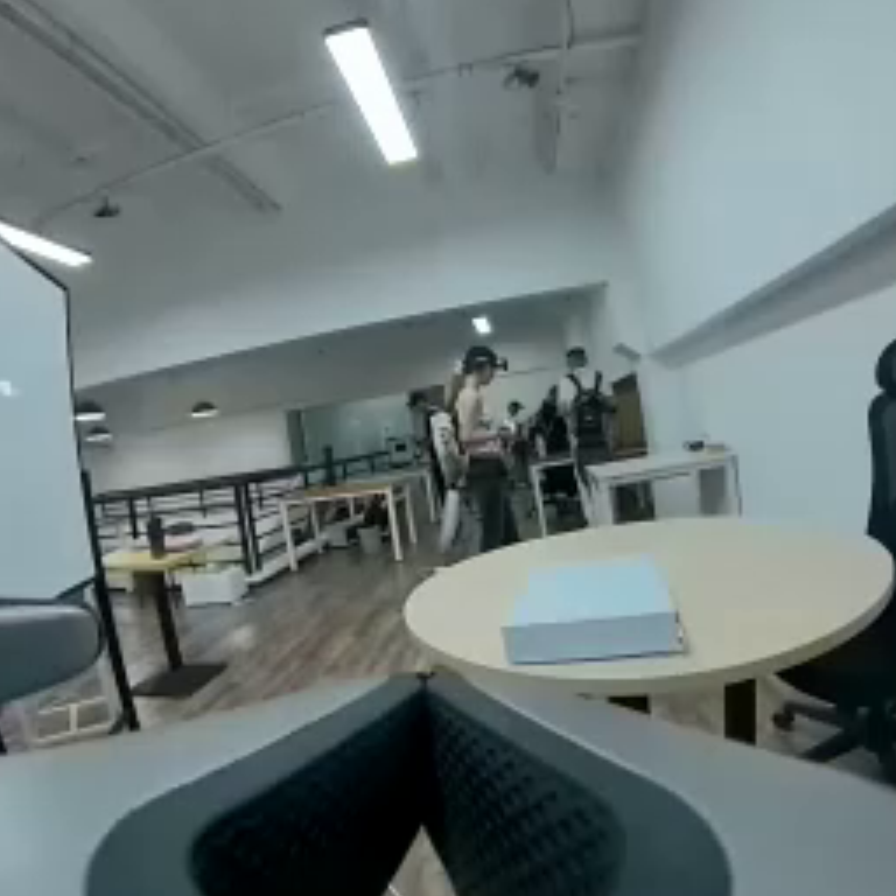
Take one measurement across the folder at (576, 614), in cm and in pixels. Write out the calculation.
True size ≈ 24.3 cm
Endpoints: (504, 622), (675, 605)
Size in the image = √((675 − 504)² + (622 − 605)²) = 172 px
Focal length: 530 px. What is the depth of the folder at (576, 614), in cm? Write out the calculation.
Distance from the camera = focal length × true size / size in the image = 530 × 24.3 / 172 = 74.9 cm
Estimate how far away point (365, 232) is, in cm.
433.6
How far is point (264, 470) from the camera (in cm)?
527.9
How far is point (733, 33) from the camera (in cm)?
152.5
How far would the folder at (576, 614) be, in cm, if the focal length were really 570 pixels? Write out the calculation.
Distance from the camera = focal length × true size / size in the image = 570 × 24.3 / 172 = 80.5 cm
